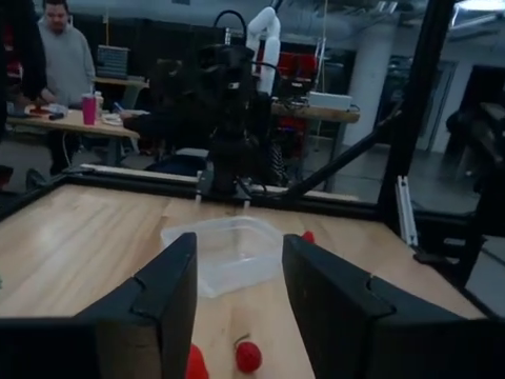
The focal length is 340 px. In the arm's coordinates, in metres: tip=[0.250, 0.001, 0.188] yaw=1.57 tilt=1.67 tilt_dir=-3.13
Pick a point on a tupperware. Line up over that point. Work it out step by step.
Tupperware: pixel (223, 253)
Where the gripper would land: below the image
Error right in the image ≈ 0.033 m
Error up in the image ≈ 0.400 m
Image right, in the arm's axes = (cos(yaw), sin(yaw)) = (cos(1.57), sin(1.57)) = (0.001, 1.000)
Image up, in the arm's axes = (-sin(yaw), cos(yaw)) = (-1.000, 0.001)
Move = error right × image right + error up × image up = 0.033 × (0.001, 1.000) + 0.400 × (-1.000, 0.001) = (-0.400, 0.033) m
New position = tip + move = (0.250, 0.001) + (-0.400, 0.033) = (-0.150, 0.034) m
Distance to move = √((-0.400)² + 0.033²) = 0.401 m
Lined up to begin with (within 0.02 m)? 0.401 ≥ 0.02, so no
